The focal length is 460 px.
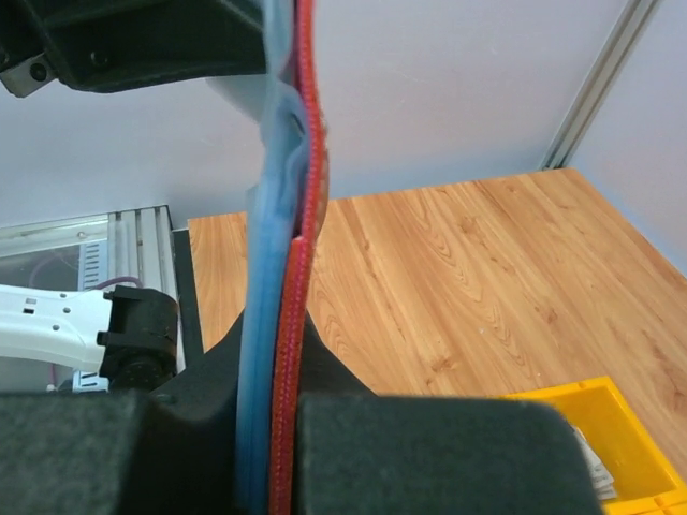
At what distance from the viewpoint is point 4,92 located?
0.510 m

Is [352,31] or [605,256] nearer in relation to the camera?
[352,31]

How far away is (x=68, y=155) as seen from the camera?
593 millimetres

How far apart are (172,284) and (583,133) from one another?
0.753 metres

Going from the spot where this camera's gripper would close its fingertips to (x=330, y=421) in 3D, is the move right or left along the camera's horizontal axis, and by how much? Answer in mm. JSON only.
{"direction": "right", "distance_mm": 20}

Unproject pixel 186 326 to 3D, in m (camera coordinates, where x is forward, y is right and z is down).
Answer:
(0.577, -0.203, 0.089)

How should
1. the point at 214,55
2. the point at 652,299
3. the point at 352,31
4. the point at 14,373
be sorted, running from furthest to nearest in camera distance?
the point at 652,299, the point at 352,31, the point at 14,373, the point at 214,55

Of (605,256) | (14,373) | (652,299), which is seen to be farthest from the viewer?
(605,256)

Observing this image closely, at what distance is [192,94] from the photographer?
594 mm

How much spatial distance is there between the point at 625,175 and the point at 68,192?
0.880 metres

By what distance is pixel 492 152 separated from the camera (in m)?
0.858

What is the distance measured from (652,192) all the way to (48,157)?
0.899 meters

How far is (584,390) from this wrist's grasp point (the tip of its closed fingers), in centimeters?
45.1

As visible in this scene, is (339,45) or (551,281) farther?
(551,281)

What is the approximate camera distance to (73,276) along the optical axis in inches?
23.65

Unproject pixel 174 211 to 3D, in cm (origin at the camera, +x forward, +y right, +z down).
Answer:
(72.1, -27.3, -7.3)

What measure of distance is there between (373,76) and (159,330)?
0.462 meters

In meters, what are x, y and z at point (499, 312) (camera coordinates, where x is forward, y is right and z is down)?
(0.646, 0.208, 0.075)

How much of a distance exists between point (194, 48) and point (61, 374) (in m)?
0.511

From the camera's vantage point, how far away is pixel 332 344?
1.908 feet

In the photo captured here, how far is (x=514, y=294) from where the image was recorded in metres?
0.671

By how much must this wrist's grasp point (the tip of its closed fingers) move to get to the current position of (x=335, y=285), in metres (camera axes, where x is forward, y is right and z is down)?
(0.497, 0.008, 0.021)

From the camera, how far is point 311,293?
63.2 centimetres

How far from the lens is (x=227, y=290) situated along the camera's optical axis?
0.617m

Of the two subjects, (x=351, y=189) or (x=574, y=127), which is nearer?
(x=351, y=189)

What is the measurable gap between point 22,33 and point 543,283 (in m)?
0.682

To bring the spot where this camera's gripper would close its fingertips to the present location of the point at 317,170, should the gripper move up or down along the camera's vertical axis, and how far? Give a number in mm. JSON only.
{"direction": "up", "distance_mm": 33}
